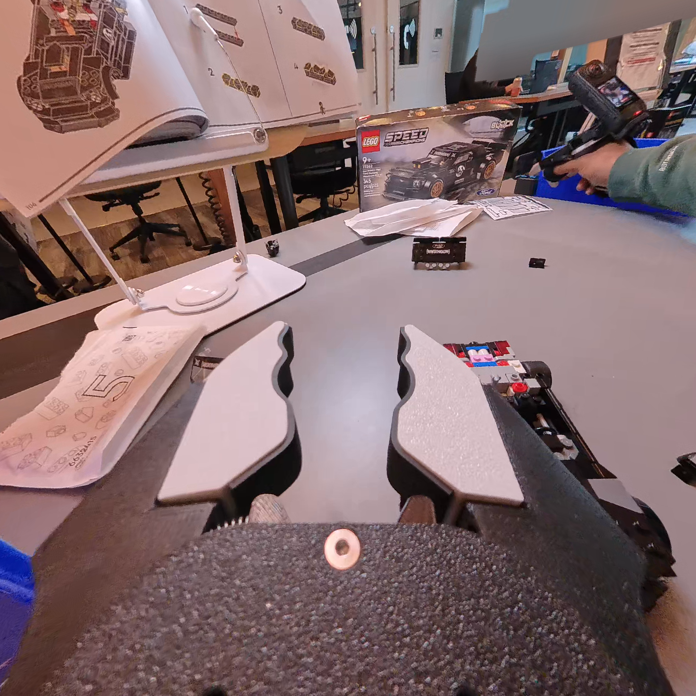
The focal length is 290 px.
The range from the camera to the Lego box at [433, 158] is 50.5 centimetres.
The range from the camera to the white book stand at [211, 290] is 36.4 centimetres.
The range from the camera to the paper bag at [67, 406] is 23.7 centimetres.
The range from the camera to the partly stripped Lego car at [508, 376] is 19.3 centimetres.
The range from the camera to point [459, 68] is 484.1 centimetres.
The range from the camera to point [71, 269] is 253.2 centimetres.
